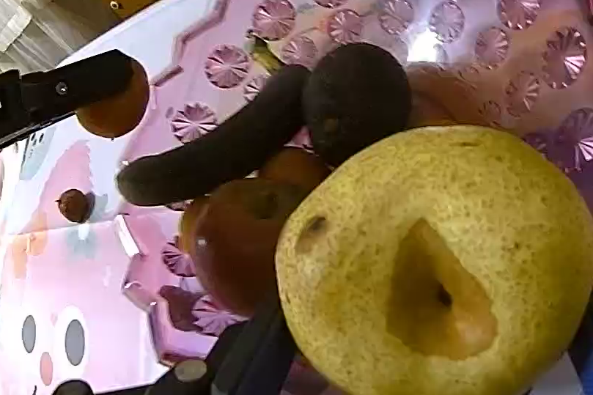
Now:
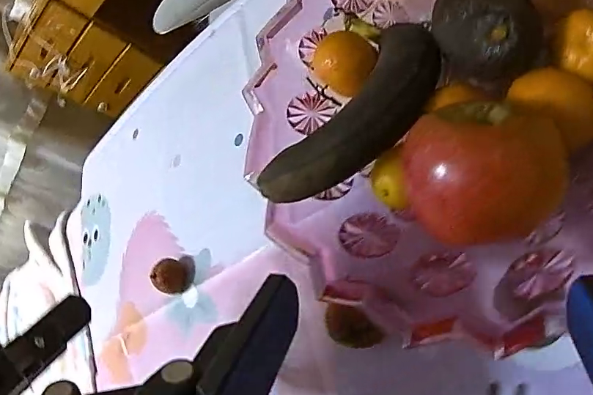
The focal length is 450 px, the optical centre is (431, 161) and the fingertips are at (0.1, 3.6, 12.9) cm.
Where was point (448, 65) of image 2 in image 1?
[306, 129]
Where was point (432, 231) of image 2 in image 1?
[203, 283]
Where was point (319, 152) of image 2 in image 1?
[154, 175]
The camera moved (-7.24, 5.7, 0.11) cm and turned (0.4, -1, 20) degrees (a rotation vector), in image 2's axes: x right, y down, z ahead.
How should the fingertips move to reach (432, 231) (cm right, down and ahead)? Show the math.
In image 1: (203, 283)
Lens distortion: too large to triangulate
Depth ≈ 17.4 cm
Right of the camera = (x - centre x) · depth / focal length = (432 - 431) · 17.4 / 450 = 0.0 cm
Down from the camera = (y - centre y) · depth / focal length = (231 - 161) · 17.4 / 450 = 2.7 cm
Offset = (right, down, depth) - fingertips = (0.0, 2.7, 17.4) - (0.1, 3.6, 12.9) = (-0.1, -0.9, 4.5) cm
Between the fingers? no
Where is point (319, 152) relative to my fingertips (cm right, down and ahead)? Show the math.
In image 1: (154, 175)
Lens distortion: too large to triangulate
Depth ≈ 19.3 cm
Right of the camera = (x - centre x) · depth / focal length = (319 - 431) · 19.3 / 450 = -4.8 cm
Down from the camera = (y - centre y) · depth / focal length = (152 - 161) · 19.3 / 450 = -0.4 cm
Offset = (right, down, depth) - fingertips = (-4.8, -0.4, 19.3) - (0.1, 3.6, 12.9) = (-4.9, -4.0, 6.4) cm
Between the fingers? no
